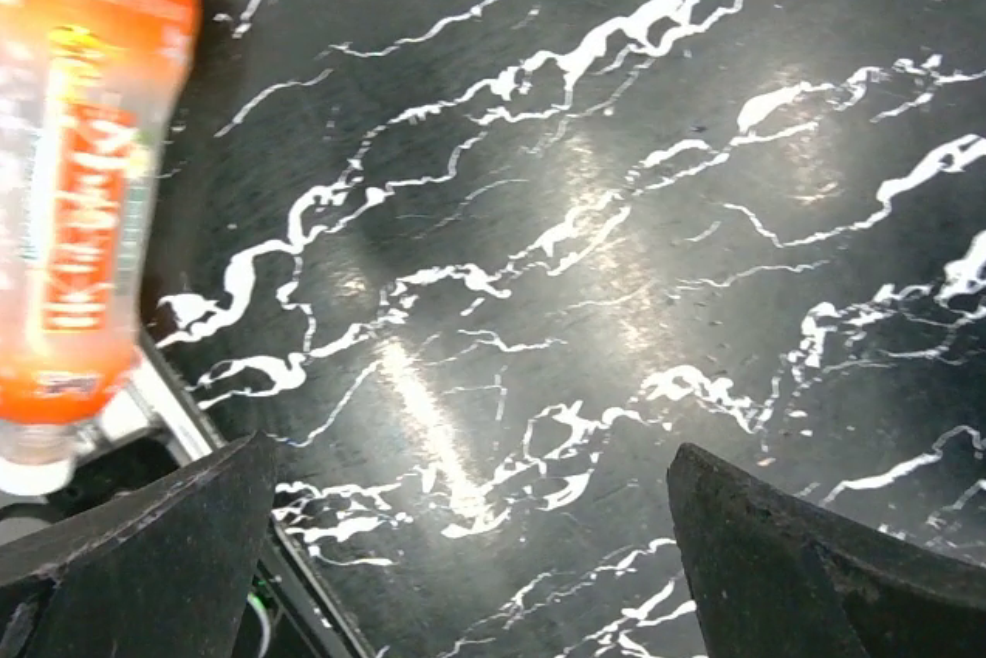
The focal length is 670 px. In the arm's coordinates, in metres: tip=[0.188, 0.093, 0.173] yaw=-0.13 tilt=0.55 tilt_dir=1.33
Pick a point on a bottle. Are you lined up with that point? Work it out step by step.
Bottle: pixel (81, 54)
Going straight down, the gripper lands at: (452, 297)
Error right in the picture ~ -0.114 m
Error up in the picture ~ 0.092 m
Picture right, in the arm's axes = (cos(yaw), sin(yaw)) = (cos(-0.13), sin(-0.13)) = (0.992, -0.130)
Picture up, in the arm's axes = (-sin(yaw), cos(yaw)) = (0.130, 0.992)
Move = error right * picture right + error up * picture up = -0.114 * (0.992, -0.130) + 0.092 * (0.130, 0.992) = (-0.101, 0.106) m
Target = tip + move = (0.188, 0.093) + (-0.101, 0.106) = (0.087, 0.199) m
Length of the move = sqrt((-0.101)**2 + 0.106**2) = 0.146 m
Lined up (within 0.02 m)? 0.146 >= 0.02, so no
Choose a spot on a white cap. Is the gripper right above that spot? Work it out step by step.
White cap: pixel (17, 479)
Going straight down, the gripper lands at: (452, 297)
Error right in the picture ~ -0.185 m
Error up in the picture ~ -0.067 m
Picture right, in the arm's axes = (cos(yaw), sin(yaw)) = (cos(-0.13), sin(-0.13)) = (0.992, -0.130)
Picture up, in the arm's axes = (-sin(yaw), cos(yaw)) = (0.130, 0.992)
Move = error right * picture right + error up * picture up = -0.185 * (0.992, -0.130) + (-0.067) * (0.130, 0.992) = (-0.192, -0.042) m
Target = tip + move = (0.188, 0.093) + (-0.192, -0.042) = (-0.004, 0.051) m
Length of the move = sqrt((-0.192)**2 + (-0.042)**2) = 0.197 m
Lined up (within 0.02 m)? 0.197 >= 0.02, so no
